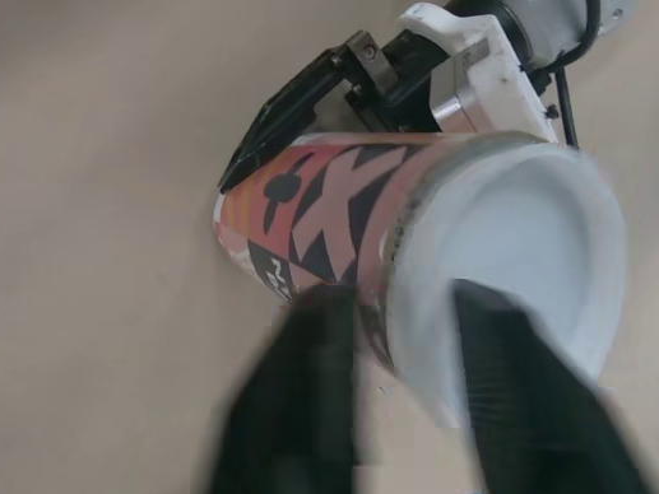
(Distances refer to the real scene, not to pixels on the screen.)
For the log: distance between the spot at 654,65 and the spot at 123,220? Tell me briefly.
About 35.0 centimeters.
How far is it from the spot at 240,41 over to the spot at 182,59? Tell me briefly.
~2.6 centimeters
More than 10 centimeters between the camera and the spot at 579,391?
No
Estimate the true distance between the spot at 456,21 and the spot at 519,354. Tell me briefly.
14.5 centimeters
